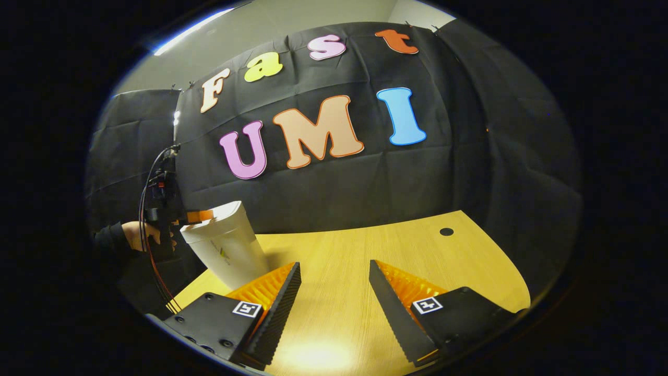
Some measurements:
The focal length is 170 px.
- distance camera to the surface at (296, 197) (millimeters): 785
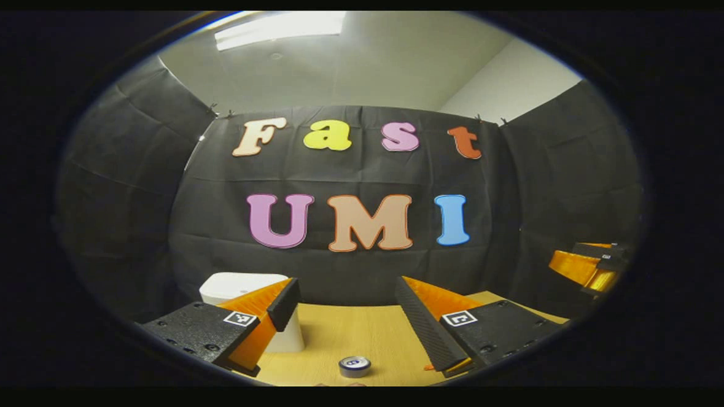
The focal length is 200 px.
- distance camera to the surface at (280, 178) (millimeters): 782
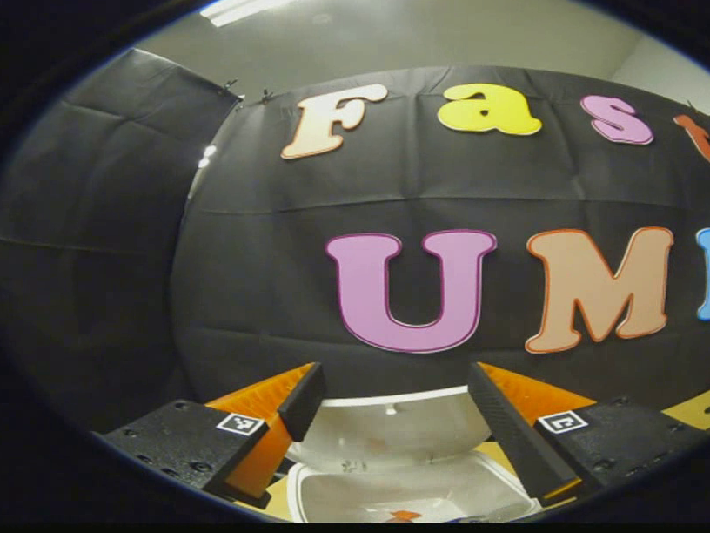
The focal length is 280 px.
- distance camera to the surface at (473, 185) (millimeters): 442
